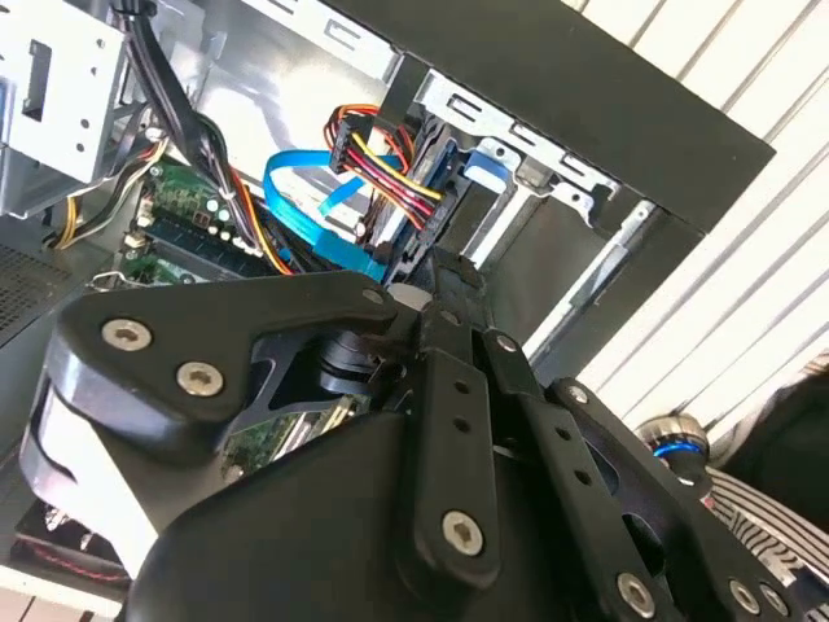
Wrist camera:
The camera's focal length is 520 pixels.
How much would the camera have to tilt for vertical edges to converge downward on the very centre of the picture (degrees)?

30

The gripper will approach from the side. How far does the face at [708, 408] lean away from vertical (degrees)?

90

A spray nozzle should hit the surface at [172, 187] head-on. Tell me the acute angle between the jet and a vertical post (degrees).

2

